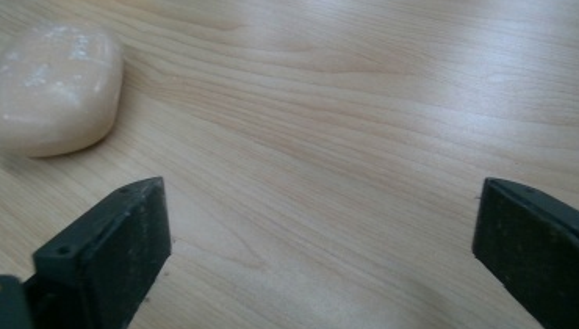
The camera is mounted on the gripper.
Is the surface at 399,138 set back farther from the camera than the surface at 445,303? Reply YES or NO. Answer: YES
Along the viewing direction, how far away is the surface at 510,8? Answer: 23 centimeters
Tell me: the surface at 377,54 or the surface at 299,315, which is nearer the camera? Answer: The surface at 299,315
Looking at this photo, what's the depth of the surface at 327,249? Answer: 12 centimeters
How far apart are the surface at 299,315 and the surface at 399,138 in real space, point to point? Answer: 9 centimeters
